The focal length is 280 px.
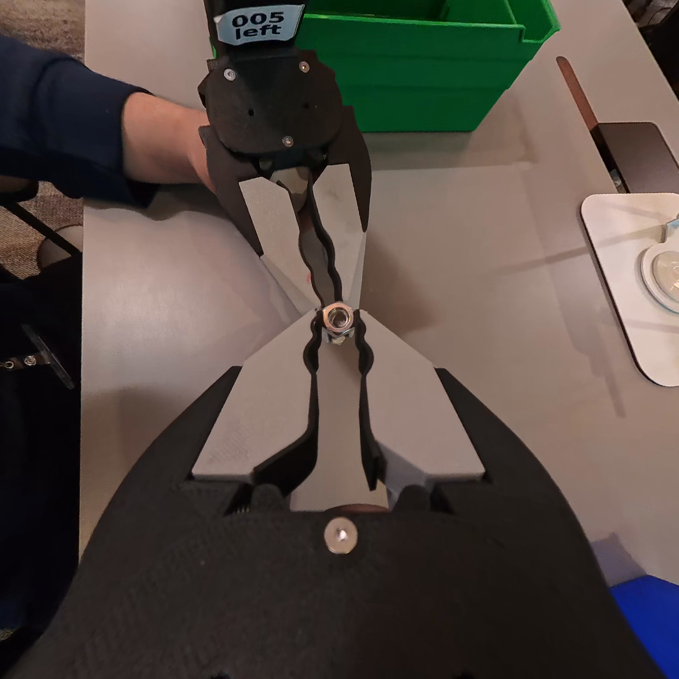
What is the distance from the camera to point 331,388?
0.244m

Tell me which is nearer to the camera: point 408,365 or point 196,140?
point 408,365

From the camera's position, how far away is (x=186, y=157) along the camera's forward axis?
0.228 metres

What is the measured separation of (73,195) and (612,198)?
0.572 metres

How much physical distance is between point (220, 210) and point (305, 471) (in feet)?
0.896

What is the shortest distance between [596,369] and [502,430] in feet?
0.983

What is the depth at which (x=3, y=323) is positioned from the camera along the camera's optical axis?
0.968 feet

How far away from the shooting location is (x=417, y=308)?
0.900 feet

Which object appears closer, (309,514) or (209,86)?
(309,514)

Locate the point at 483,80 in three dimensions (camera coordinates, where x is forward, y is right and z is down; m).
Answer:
(0.275, 0.139, -0.250)

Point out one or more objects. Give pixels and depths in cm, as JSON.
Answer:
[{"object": "green bin", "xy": [422, 66], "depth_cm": 25.2}]

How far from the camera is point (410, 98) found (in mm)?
283

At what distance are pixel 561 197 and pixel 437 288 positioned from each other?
0.207 m

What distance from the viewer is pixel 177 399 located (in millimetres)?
226

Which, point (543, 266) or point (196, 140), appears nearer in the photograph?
point (196, 140)

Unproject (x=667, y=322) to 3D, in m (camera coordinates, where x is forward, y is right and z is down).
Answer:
(0.306, 0.352, -0.018)

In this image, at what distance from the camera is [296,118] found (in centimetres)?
15.6

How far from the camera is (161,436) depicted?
71 mm
